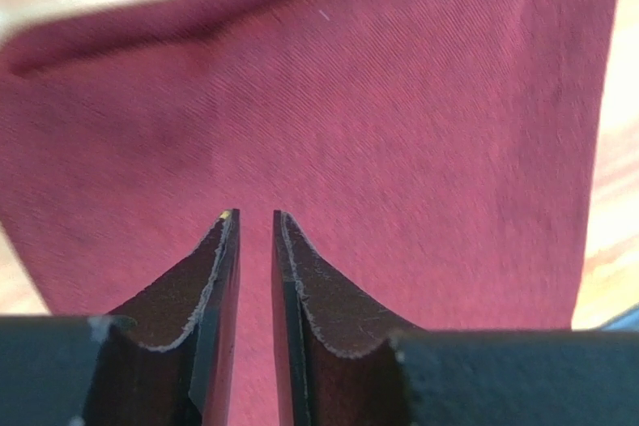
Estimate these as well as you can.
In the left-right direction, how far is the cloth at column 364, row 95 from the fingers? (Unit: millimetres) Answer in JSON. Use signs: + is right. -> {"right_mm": 41}
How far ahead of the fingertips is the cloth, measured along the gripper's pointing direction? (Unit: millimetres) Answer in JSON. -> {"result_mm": 69}
